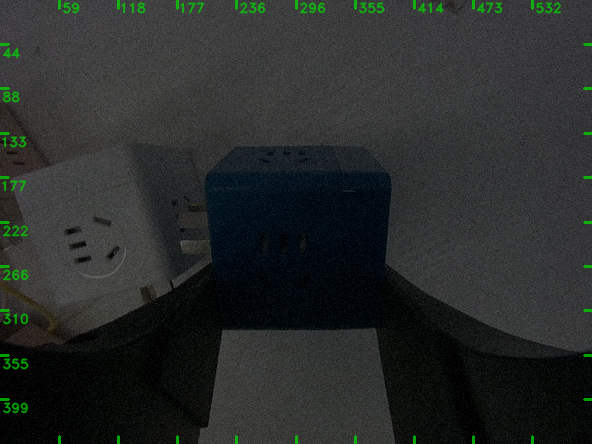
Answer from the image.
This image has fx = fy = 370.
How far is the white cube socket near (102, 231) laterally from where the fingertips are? Left by 3.2 inches.
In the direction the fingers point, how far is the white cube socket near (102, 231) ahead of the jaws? 0.5 inches.
